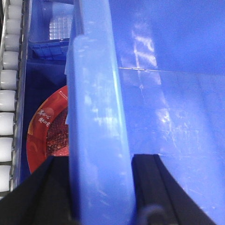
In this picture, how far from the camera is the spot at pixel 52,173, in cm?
roughly 9.4 cm
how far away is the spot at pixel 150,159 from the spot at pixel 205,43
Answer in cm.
roughly 23.6 cm
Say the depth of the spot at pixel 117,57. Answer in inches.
roughly 11.9 in
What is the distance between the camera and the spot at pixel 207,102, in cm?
roughly 33.3 cm
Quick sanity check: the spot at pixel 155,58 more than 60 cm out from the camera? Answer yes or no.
no
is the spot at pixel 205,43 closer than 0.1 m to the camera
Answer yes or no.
no
